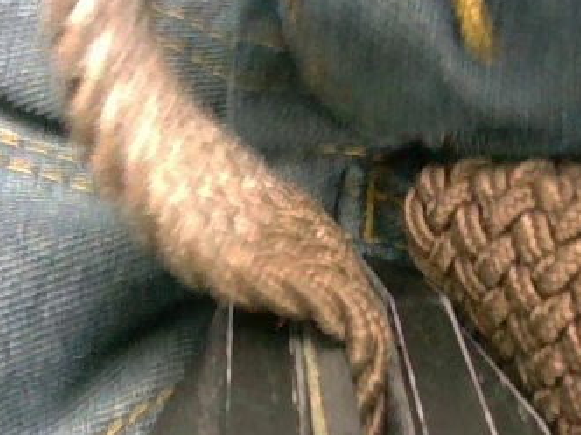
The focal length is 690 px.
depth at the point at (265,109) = 9 cm
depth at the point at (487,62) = 7 cm
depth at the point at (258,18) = 9 cm
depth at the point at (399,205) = 9 cm
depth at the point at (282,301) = 7 cm
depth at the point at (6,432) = 7 cm
